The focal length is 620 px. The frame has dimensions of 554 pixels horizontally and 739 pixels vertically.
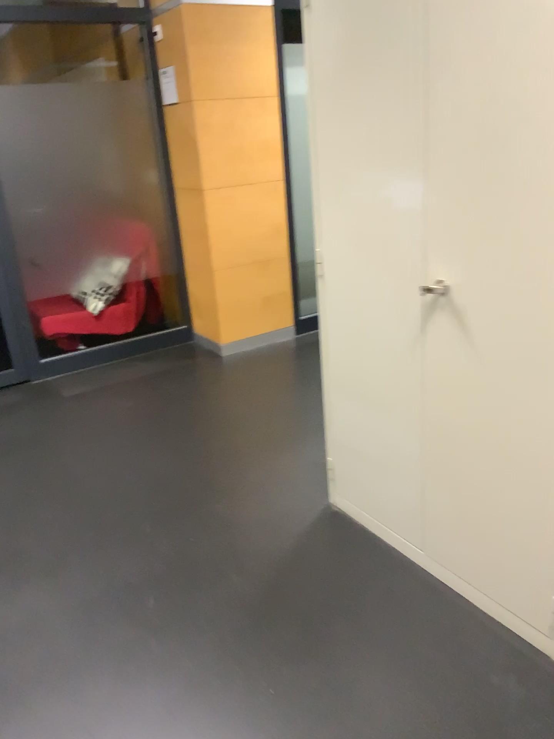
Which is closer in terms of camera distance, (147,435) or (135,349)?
(147,435)

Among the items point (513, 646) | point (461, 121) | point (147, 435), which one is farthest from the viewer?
point (147, 435)

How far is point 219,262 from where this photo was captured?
13.0ft

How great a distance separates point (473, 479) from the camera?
1.73m

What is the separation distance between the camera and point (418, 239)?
5.49 feet

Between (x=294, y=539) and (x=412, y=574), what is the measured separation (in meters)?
0.44

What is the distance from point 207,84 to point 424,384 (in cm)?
261

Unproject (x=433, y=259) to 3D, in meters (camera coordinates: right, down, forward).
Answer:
(0.42, -0.27, 1.65)

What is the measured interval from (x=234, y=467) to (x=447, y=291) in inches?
56.4

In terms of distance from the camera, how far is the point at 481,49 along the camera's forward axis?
53.6 inches

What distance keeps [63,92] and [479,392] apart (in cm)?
319

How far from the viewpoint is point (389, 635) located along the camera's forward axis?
1759 millimetres

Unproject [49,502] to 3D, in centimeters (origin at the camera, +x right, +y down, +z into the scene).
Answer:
(-94, 59, 256)

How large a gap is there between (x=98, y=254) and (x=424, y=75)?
2.95m

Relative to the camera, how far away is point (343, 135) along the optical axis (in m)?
1.82

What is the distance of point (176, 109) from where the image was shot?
12.3 feet

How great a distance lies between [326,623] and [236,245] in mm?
2685

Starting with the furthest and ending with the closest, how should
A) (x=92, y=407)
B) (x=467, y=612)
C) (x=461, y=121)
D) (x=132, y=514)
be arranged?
1. (x=92, y=407)
2. (x=132, y=514)
3. (x=467, y=612)
4. (x=461, y=121)

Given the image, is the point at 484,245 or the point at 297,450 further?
the point at 297,450

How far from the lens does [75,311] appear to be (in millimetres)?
4070

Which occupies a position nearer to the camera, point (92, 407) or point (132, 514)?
point (132, 514)

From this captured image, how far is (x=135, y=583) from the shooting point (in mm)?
2059

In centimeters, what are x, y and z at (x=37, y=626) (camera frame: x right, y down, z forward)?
(-74, 82, 191)
